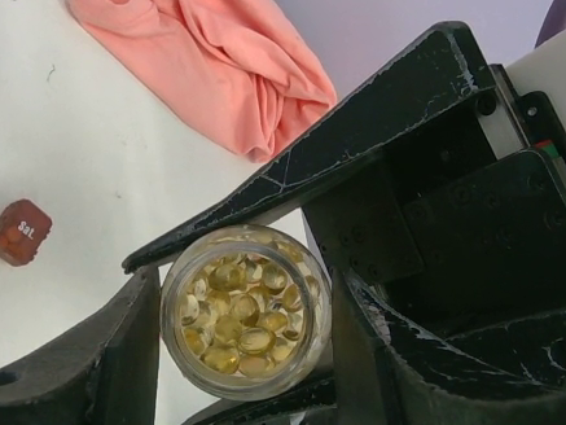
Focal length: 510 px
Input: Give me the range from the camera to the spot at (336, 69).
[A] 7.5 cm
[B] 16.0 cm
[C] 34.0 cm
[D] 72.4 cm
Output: D
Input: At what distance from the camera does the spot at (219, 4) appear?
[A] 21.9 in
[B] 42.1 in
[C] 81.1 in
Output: A
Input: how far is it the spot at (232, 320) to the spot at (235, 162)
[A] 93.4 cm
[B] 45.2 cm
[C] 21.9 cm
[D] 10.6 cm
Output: B
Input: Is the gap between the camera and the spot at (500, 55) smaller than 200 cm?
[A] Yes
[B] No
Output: A
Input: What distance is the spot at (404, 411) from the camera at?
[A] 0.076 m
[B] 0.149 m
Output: A
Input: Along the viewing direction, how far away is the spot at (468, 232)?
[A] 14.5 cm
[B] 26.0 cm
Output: A
